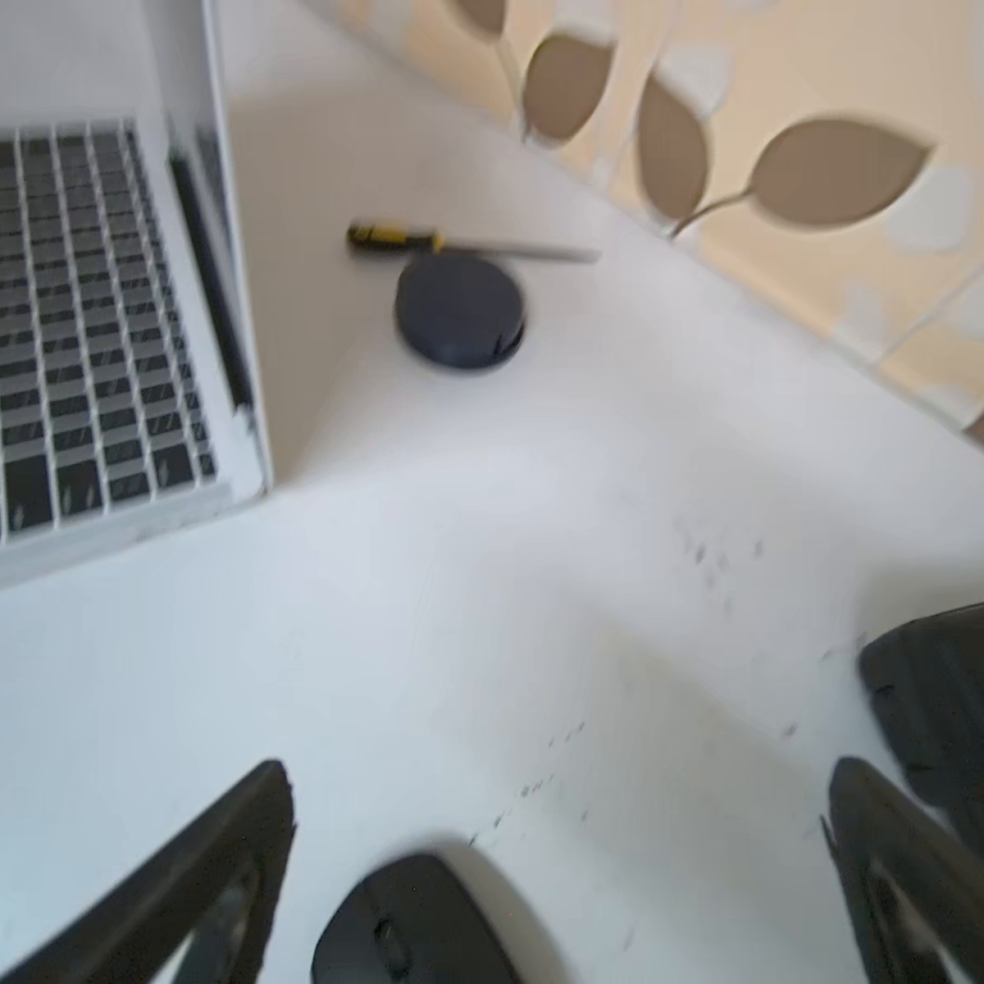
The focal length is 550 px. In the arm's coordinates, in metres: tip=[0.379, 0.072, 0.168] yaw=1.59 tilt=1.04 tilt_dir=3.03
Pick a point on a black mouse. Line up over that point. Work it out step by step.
Black mouse: at (427, 920)
Where the gripper would land: (462, 838)
Error right in the image ≈ -0.011 m
Error up in the image ≈ -0.026 m
Image right, in the arm's axes = (cos(yaw), sin(yaw)) = (cos(1.59), sin(1.59)) = (-0.019, 1.000)
Image up, in the arm's axes = (-sin(yaw), cos(yaw)) = (-1.000, -0.019)
Move = error right × image right + error up × image up = -0.011 × (-0.019, 1.000) + (-0.026) × (-1.000, -0.019) = (0.026, -0.011) m
Target = tip + move = (0.379, 0.072) + (0.026, -0.011) = (0.405, 0.061) m
Distance to move = √(0.026² + (-0.011)²) = 0.028 m
Already lined up (within 0.02 m)? 0.028 ≥ 0.02, so no
